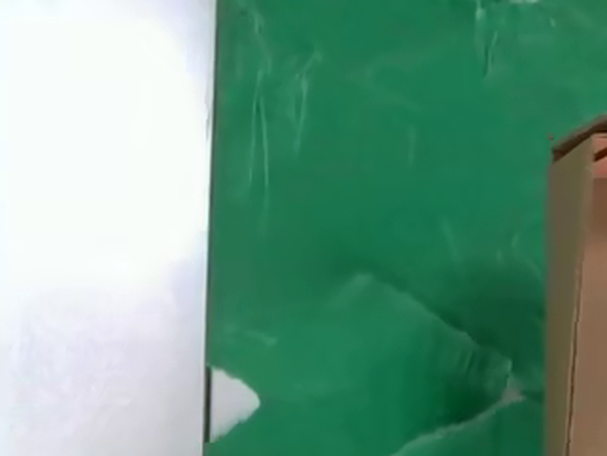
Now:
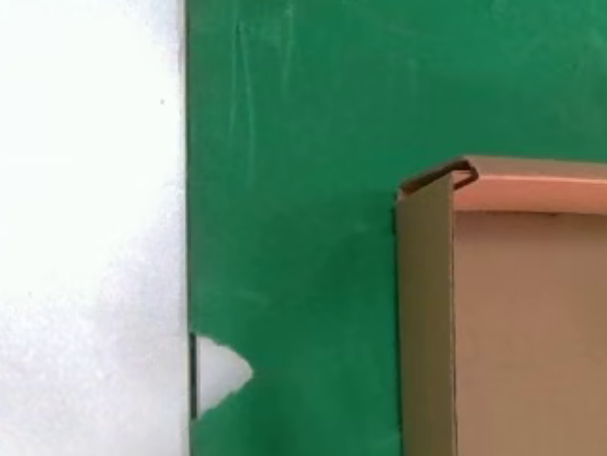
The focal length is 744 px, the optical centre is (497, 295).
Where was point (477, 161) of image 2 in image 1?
moved
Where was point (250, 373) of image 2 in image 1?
[258, 403]
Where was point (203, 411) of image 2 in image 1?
[215, 438]
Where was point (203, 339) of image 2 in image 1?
[217, 372]
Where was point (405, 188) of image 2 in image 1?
moved
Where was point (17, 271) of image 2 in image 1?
[60, 309]
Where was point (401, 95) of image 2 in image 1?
[401, 159]
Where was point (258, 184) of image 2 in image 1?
[270, 237]
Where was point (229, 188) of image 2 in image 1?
[245, 240]
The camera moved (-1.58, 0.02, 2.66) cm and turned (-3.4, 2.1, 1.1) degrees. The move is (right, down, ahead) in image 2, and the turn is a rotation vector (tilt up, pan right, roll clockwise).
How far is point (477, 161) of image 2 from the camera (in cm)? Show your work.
Match in image 1: it moved, so can't triangulate
Estimated depth ≈ 20.3 cm
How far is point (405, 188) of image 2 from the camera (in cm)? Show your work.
Match in image 1: it moved, so can't triangulate
Estimated depth ≈ 23.8 cm
